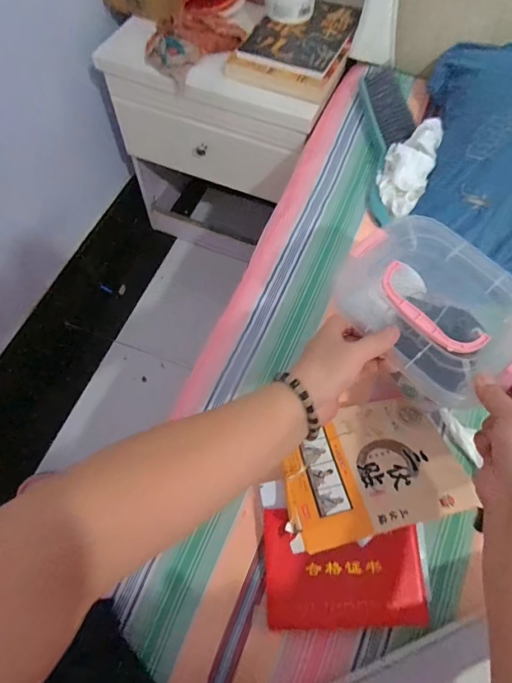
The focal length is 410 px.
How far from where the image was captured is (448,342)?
0.38 m

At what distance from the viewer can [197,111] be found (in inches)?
31.91

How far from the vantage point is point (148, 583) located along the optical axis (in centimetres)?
43.5

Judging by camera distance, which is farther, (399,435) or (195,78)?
(195,78)

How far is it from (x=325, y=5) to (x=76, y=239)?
0.76 m

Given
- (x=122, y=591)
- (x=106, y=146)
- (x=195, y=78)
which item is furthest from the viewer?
(x=106, y=146)

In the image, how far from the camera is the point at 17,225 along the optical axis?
914mm

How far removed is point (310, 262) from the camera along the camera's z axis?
60.8 centimetres

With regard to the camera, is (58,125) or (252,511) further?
(58,125)

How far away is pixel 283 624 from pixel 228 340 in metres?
0.34

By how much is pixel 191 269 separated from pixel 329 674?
931 mm

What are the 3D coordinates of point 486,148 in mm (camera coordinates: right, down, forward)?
(323, -270, 574)

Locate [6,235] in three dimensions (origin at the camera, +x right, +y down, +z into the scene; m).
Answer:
(-0.540, -0.229, 0.897)

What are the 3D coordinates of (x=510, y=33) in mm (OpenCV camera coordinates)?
(408, -494, 663)

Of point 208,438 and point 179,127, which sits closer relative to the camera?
point 208,438

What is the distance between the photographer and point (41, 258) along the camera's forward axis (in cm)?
99.7

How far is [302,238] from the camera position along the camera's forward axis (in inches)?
24.77

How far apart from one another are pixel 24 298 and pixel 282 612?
0.90m

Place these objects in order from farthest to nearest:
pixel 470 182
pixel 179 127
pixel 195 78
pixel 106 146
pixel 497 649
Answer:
1. pixel 106 146
2. pixel 179 127
3. pixel 195 78
4. pixel 470 182
5. pixel 497 649

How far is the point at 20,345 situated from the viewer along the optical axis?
93.6cm

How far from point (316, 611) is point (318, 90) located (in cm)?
78.9

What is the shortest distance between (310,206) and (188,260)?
544 millimetres

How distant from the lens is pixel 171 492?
26.2cm
